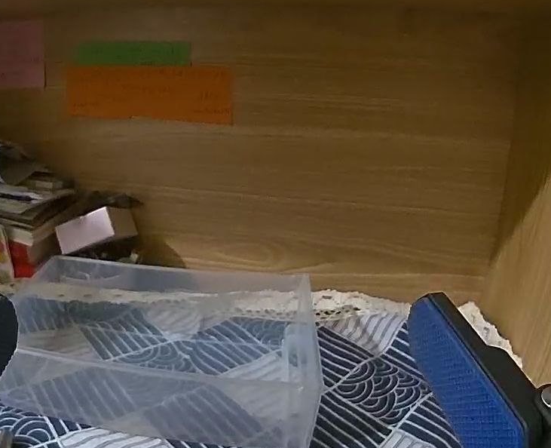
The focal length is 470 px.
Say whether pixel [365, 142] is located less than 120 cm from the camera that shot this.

Yes

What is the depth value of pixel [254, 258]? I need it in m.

Estimated at 0.552 m.

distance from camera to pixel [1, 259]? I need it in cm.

46.1 cm.

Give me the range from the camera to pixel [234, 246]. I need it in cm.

The camera is 54.9 cm from pixel [234, 246].

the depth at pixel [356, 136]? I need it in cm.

Roughly 48.9 cm.

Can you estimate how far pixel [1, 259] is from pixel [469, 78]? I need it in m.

Around 0.555 m.

